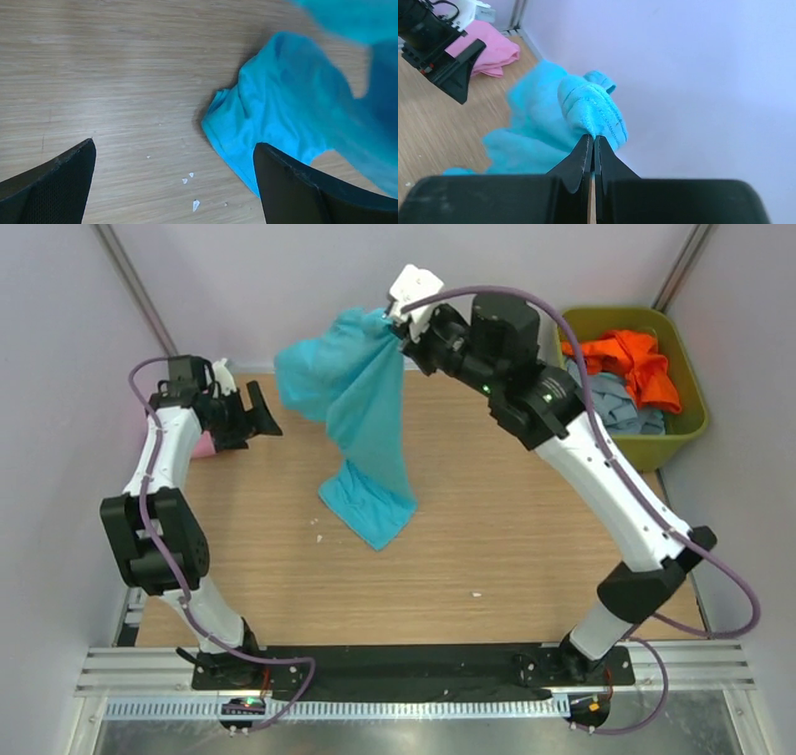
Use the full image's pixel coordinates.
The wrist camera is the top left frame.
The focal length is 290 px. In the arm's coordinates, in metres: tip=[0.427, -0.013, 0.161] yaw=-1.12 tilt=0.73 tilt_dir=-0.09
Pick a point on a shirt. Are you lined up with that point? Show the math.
Shirt: pixel (293, 116)
Going straight down, the gripper lands at: (112, 93)
Gap right in the picture ~ 0.206 m
Gap up in the picture ~ -0.042 m
Picture right, in the arm's axes = (cos(yaw), sin(yaw)) = (cos(-1.12), sin(-1.12)) = (0.436, -0.900)
Picture up, in the arm's axes = (-sin(yaw), cos(yaw)) = (0.900, 0.436)
Move = gap right * picture right + gap up * picture up = 0.206 * (0.436, -0.900) + (-0.042) * (0.900, 0.436) = (0.052, -0.204) m
Target = tip + move = (0.427, -0.013) + (0.052, -0.204) = (0.479, -0.217) m
Length of the move = sqrt(0.052**2 + (-0.204)**2) = 0.211 m
Lined up (within 0.02 m)? 0.211 >= 0.02, so no
